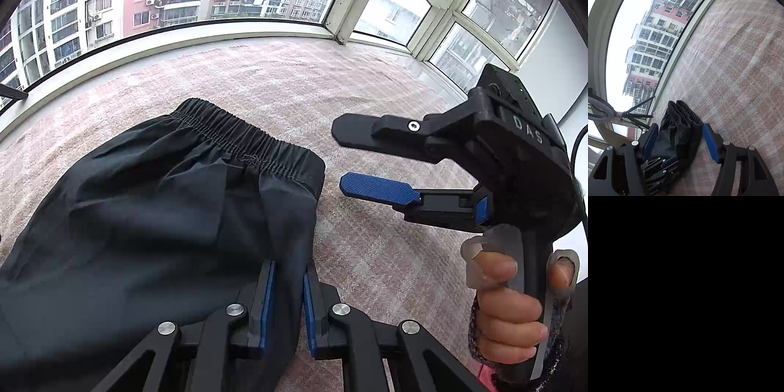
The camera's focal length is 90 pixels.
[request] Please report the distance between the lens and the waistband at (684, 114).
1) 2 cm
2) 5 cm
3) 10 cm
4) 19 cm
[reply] 4
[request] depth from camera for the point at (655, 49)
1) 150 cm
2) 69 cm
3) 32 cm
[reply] 3
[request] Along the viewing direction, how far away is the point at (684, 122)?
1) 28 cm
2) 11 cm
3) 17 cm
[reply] 3
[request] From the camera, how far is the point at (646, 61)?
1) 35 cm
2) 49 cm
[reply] 1
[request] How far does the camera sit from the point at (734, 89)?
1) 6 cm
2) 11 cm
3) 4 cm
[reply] 2
